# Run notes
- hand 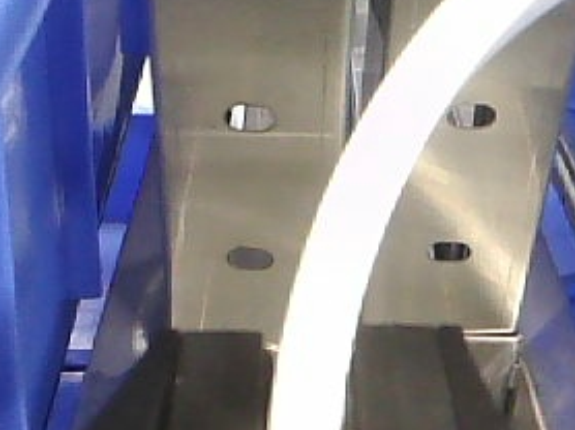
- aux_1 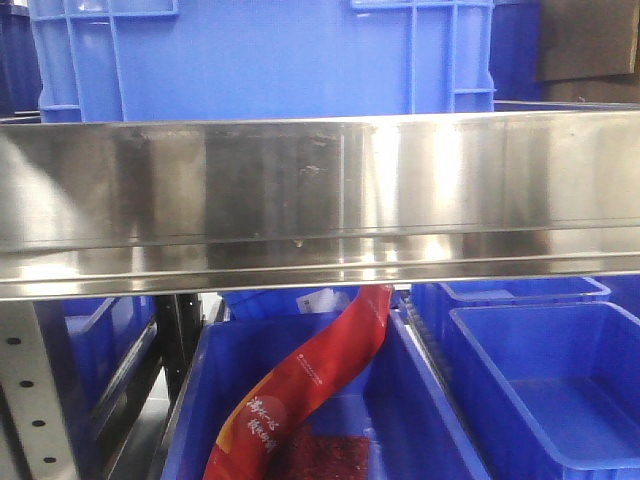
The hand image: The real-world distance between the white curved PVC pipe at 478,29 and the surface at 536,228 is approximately 0.185 m.
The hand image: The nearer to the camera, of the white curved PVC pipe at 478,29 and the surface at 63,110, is the white curved PVC pipe at 478,29.
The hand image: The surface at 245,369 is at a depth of 0.105 m.
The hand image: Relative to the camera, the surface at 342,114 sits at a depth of 0.250 m.
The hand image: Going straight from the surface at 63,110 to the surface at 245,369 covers 0.198 m.
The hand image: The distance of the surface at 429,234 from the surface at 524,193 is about 0.028 m.
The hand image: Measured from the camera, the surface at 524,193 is 0.275 m away.
